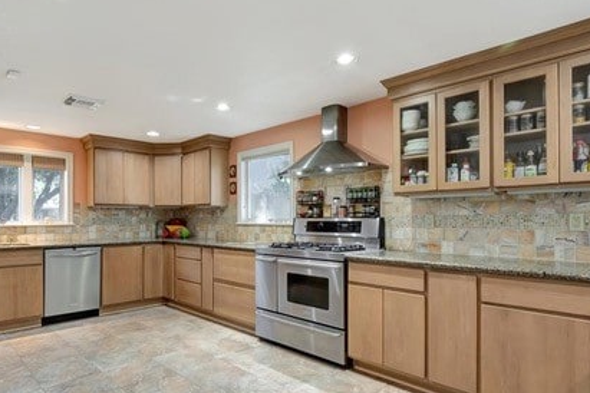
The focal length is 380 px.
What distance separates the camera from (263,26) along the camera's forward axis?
2.31 m

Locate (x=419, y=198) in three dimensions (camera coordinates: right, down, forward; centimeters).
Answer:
(106, 3, 341)

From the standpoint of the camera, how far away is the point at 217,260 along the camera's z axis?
435 centimetres

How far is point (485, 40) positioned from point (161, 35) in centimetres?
207

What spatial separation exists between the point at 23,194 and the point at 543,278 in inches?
210

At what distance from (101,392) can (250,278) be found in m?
1.81

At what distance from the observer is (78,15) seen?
81.5 inches

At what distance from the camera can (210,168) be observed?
16.7ft

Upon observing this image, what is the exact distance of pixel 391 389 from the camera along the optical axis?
2.74 m

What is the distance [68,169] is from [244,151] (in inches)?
94.3

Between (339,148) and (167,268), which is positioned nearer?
(339,148)

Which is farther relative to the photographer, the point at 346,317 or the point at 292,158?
the point at 292,158

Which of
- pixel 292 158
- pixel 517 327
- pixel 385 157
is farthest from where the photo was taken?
pixel 292 158

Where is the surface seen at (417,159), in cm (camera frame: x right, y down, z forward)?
(97, -29, 324)

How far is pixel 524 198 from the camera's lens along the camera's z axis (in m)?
2.91

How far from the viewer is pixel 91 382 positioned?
8.59ft

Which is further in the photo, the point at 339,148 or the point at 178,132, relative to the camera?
the point at 178,132

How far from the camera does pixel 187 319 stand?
4435 mm

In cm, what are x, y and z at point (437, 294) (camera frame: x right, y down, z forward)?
(93, 67, 261)

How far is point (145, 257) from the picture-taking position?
16.1ft

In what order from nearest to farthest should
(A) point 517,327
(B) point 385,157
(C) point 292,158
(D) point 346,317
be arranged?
(A) point 517,327 < (D) point 346,317 < (B) point 385,157 < (C) point 292,158

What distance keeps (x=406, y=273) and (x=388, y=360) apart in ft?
2.21

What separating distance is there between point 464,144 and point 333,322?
1.71 m
